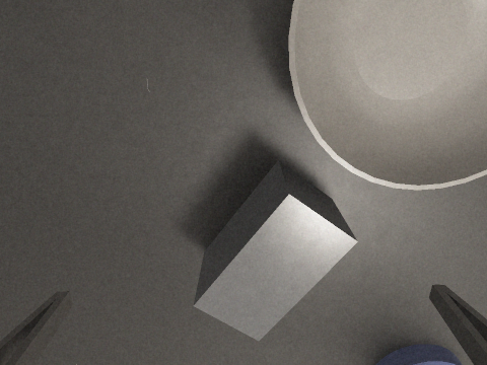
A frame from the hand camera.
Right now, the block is 9.2 centimetres from the gripper tips.
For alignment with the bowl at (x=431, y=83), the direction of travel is right.
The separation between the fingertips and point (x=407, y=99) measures 17.5 centimetres.
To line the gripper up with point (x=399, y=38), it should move 9.1 centimetres right and 7.0 centimetres up.
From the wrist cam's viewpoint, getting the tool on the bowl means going up.
